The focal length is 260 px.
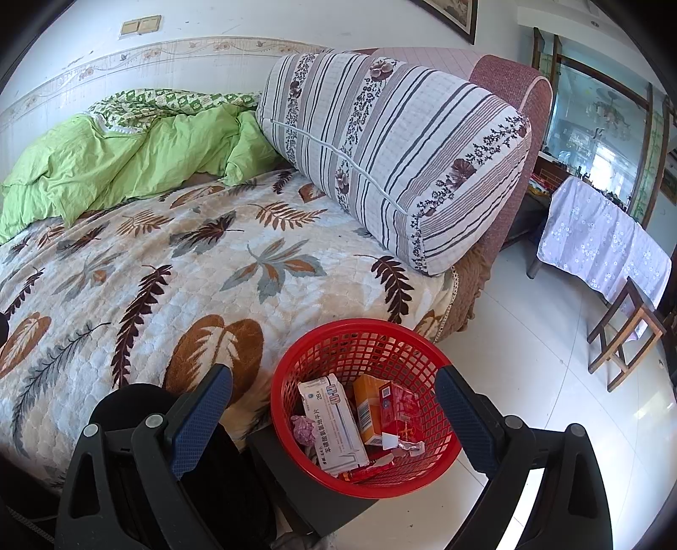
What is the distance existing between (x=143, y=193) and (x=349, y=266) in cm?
64.3

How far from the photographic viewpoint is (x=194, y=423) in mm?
71

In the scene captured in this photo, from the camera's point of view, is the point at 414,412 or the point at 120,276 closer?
the point at 414,412

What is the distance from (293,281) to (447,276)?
0.928 feet

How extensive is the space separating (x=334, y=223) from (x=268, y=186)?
0.261 metres

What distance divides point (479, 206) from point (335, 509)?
0.469 m

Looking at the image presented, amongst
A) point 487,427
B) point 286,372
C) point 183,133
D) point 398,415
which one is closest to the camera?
point 487,427

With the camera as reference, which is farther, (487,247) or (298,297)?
(487,247)

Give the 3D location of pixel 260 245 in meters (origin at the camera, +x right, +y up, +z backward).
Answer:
(-0.128, 0.081, -0.438)

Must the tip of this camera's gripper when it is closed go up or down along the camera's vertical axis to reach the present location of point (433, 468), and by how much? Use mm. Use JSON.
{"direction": "down", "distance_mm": 126}

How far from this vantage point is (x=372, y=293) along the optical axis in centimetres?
37.9

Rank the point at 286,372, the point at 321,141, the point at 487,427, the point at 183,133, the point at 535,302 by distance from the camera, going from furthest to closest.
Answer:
the point at 535,302
the point at 183,133
the point at 321,141
the point at 286,372
the point at 487,427

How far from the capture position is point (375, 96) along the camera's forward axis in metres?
0.365

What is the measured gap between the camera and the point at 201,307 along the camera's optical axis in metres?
0.300

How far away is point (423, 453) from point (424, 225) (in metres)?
0.299

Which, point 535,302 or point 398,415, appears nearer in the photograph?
point 398,415

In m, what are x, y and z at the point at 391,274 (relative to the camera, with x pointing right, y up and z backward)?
(0.092, 0.028, -0.414)

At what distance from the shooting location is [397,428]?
256mm

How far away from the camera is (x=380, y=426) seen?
0.267m

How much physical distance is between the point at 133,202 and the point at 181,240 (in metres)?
0.346

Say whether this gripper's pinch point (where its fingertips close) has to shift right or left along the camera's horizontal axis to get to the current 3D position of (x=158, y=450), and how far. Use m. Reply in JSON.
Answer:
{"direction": "left", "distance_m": 0.050}

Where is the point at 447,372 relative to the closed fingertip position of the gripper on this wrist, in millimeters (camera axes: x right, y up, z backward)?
(46, 3, 32)

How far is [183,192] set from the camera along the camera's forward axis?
610 mm

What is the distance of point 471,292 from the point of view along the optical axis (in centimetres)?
52.6

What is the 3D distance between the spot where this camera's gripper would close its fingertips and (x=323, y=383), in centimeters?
18.7

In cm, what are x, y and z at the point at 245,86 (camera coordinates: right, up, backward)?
(-37.9, 87.7, -80.2)

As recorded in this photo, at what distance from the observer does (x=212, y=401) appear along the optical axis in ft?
0.285
